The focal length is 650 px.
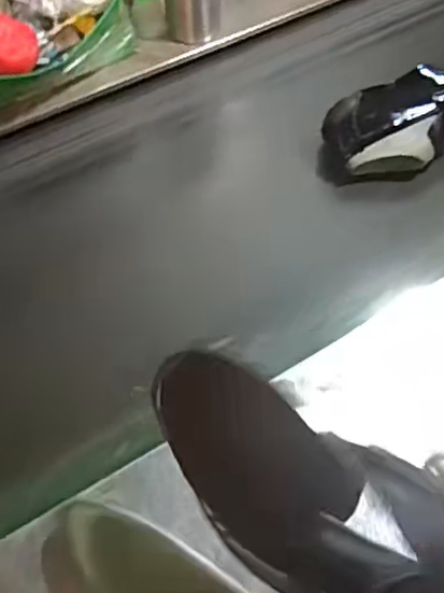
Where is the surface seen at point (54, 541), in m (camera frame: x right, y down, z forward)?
(-0.148, 0.217, 0.582)

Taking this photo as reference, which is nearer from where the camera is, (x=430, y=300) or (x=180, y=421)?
(x=180, y=421)

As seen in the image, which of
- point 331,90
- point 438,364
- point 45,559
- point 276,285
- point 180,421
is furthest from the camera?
point 331,90

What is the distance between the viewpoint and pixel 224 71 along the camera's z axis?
1.01 m

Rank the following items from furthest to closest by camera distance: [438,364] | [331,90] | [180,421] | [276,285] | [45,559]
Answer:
[331,90], [276,285], [438,364], [45,559], [180,421]

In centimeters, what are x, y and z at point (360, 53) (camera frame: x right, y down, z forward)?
(20.9, -36.5, 97.9)

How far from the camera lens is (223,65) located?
1013 mm

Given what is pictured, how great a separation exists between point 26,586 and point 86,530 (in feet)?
0.26

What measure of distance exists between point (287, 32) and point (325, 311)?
492mm

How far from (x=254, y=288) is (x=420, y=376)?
0.21m

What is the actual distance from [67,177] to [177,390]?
22.73 inches

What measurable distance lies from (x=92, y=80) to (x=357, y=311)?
0.49 m

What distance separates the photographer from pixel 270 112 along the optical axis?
99.7cm

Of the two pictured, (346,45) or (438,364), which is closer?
(438,364)

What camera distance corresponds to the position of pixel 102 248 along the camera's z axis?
1.01 metres

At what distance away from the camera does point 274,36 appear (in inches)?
40.24

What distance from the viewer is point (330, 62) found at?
0.99 metres

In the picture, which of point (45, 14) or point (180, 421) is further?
point (45, 14)

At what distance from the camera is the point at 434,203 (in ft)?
2.84

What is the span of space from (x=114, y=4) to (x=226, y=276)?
0.39m

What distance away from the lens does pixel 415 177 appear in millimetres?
835

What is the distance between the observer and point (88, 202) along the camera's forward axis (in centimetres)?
99.9

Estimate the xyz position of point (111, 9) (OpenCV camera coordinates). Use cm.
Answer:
(-14.2, -36.9, 85.0)
